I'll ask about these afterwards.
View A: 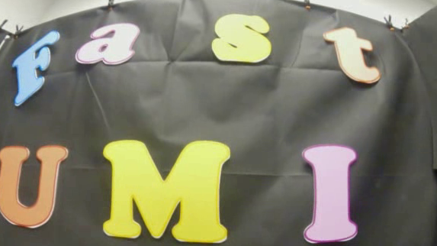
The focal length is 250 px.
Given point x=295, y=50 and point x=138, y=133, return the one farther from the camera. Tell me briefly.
Between point x=295, y=50 and point x=138, y=133, the more distant from the lens is point x=295, y=50.
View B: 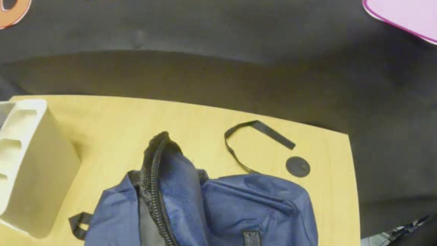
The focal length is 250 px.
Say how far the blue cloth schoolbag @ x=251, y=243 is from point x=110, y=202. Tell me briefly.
The straight-line distance between the blue cloth schoolbag @ x=251, y=243 and point x=110, y=202 is 265 mm.
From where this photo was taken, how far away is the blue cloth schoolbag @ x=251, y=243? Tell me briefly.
The blue cloth schoolbag @ x=251, y=243 appears at a camera distance of 339 mm.
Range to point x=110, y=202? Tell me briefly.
The camera is separated from point x=110, y=202 by 395 mm.
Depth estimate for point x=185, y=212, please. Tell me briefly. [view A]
The z-distance from the camera to point x=185, y=212 is 606 mm.
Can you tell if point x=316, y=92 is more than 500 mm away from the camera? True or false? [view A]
true
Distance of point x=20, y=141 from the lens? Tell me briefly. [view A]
Along the camera's viewing axis, point x=20, y=141 is 663 mm out.
